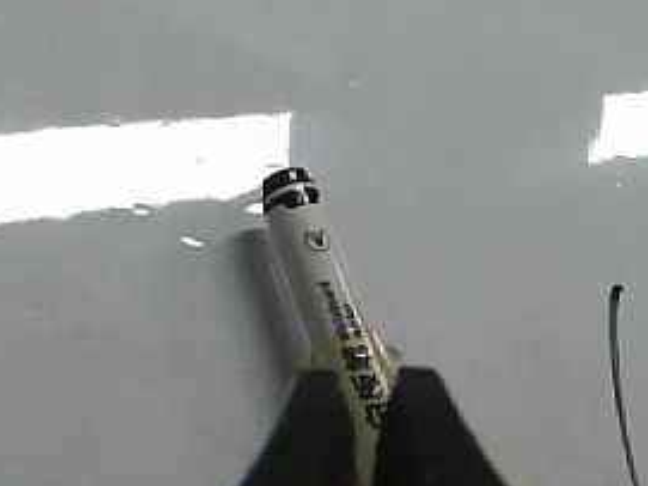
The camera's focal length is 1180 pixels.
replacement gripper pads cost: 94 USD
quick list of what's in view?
whiteboard marker, dark gripper jaws, thin dark line, bright reflections

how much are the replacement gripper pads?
The replacement gripper pads cost 94 USD.

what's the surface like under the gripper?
It's a smooth, shiny, light grey surface.

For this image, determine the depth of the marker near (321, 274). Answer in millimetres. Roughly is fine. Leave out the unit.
329

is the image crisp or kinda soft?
It's kinda soft and grainy, with fine detail blurred.

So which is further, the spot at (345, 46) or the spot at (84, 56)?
spot at (345, 46)

